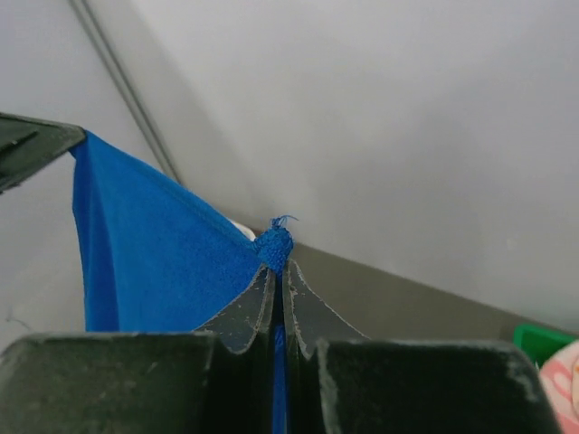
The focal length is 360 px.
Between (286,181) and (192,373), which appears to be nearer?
(192,373)

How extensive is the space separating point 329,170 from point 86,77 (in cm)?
53.6

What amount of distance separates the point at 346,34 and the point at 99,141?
32.6 cm

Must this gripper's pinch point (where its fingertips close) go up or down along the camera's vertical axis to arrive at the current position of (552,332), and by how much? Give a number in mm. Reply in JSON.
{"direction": "down", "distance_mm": 150}

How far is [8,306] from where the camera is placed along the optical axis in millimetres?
706

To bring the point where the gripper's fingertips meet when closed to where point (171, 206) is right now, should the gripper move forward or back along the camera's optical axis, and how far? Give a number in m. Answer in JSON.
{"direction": "forward", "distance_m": 0.091}

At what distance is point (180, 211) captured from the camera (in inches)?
9.15

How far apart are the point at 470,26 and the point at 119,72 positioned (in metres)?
0.68

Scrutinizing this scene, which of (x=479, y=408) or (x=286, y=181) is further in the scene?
(x=286, y=181)

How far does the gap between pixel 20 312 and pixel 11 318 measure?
0.02m

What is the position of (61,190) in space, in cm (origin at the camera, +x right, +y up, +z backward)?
(-47.7, 6.2, -73.7)

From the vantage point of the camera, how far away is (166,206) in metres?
0.24

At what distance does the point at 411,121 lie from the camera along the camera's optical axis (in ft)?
1.59

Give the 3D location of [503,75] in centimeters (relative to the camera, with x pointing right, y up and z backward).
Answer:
(23.5, 15.9, -38.6)

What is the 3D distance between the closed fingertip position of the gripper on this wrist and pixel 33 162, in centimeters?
26.6

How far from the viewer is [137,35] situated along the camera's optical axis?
26.16 inches

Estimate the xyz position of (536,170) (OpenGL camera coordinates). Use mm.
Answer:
(307, 62, -434)

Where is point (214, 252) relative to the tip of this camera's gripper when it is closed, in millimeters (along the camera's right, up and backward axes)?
(-36, 3, -42)

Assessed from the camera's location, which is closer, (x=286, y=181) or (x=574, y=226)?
(x=574, y=226)

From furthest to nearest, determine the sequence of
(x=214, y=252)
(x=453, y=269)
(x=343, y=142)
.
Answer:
1. (x=453, y=269)
2. (x=343, y=142)
3. (x=214, y=252)

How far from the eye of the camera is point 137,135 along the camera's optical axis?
844mm

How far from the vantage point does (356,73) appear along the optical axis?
1.572 ft

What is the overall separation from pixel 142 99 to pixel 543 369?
895 mm

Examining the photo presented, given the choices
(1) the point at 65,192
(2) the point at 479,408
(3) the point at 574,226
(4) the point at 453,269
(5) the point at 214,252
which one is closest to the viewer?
(2) the point at 479,408

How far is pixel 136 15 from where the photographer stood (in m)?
0.63

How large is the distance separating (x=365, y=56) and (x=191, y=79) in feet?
1.17

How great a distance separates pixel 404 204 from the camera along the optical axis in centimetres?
59.1
